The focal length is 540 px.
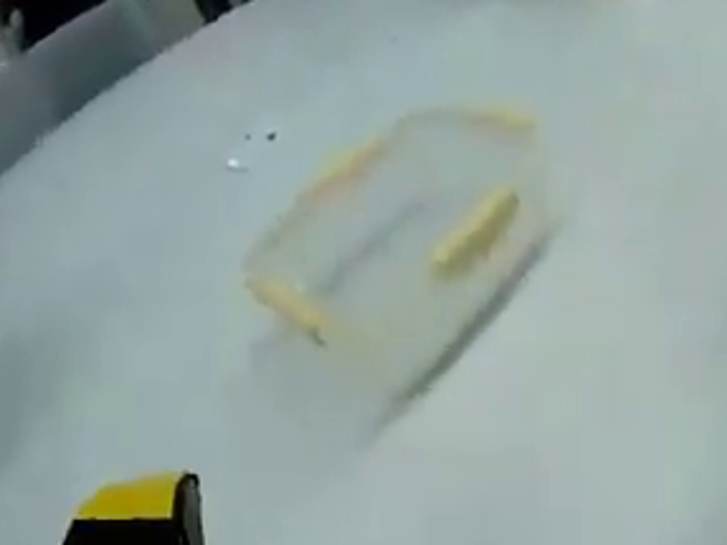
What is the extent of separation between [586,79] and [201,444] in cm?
44.5

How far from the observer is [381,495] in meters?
0.258

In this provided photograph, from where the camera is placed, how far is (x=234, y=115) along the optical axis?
24.78 inches

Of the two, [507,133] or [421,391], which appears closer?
[421,391]

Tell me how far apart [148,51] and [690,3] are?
0.998 metres

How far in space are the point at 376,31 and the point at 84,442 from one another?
23.87 inches

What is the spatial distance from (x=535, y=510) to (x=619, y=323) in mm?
117

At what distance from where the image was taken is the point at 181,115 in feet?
2.287

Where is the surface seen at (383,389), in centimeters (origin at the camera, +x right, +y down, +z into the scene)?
(1.0, 6.5, 30.0)

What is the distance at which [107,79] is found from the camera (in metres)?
0.966

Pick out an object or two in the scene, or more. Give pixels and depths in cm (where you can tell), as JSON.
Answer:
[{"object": "white table", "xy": [654, 378], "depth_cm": 24.4}, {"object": "clear container", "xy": [396, 234]}]

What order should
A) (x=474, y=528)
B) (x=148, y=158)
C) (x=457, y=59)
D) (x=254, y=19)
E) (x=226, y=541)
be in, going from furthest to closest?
(x=254, y=19) > (x=148, y=158) > (x=457, y=59) > (x=226, y=541) > (x=474, y=528)

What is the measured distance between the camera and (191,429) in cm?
32.6

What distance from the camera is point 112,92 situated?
36.75 inches

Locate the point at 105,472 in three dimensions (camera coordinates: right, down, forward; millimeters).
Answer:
(-187, 136, 324)

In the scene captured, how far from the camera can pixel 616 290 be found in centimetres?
28.9

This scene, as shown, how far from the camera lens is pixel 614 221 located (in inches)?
12.76

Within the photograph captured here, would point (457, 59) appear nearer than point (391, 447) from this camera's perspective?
No
